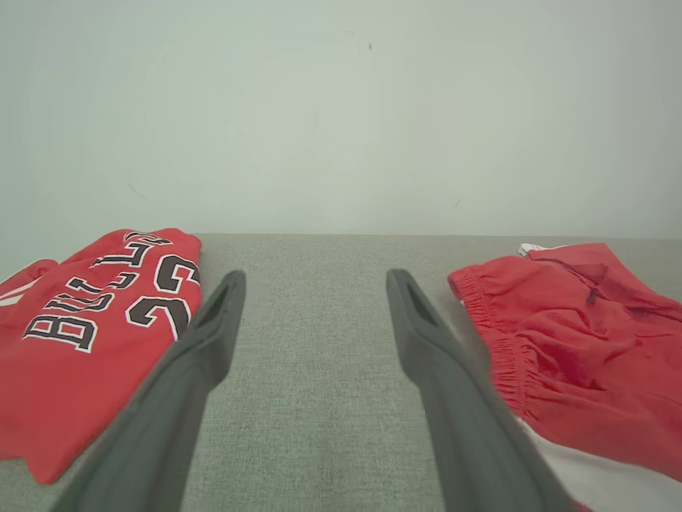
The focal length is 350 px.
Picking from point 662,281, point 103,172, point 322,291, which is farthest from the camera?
point 103,172

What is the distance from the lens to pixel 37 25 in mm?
448

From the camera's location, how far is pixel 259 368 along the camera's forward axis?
0.247 m

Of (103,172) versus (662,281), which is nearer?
(662,281)

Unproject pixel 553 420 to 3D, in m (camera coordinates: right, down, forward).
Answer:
(0.105, 0.081, 0.178)

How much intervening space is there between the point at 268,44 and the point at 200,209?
29.1 cm

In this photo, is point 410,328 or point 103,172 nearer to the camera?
point 410,328

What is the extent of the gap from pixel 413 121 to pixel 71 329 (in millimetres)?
533

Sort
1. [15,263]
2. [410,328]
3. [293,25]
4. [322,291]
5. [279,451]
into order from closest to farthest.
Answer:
[410,328]
[279,451]
[322,291]
[293,25]
[15,263]

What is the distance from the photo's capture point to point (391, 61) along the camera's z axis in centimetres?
52.5

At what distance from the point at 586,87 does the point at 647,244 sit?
0.873 feet

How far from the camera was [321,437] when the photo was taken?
0.208 meters

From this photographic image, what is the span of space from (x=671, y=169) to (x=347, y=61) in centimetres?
62.1

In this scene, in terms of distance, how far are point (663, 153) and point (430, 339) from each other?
80.7 centimetres

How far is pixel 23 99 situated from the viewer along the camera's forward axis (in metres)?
0.488

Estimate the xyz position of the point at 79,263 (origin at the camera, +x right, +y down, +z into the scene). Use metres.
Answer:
(-0.248, 0.008, 0.305)

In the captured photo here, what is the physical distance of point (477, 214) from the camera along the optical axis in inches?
25.63

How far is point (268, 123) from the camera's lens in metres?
0.545

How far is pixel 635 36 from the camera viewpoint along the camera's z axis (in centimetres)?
54.6

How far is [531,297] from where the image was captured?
0.288 meters

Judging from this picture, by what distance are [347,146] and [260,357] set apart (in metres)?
0.416

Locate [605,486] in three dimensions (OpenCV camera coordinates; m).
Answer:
(0.138, 0.120, 0.186)

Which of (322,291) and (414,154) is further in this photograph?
(414,154)
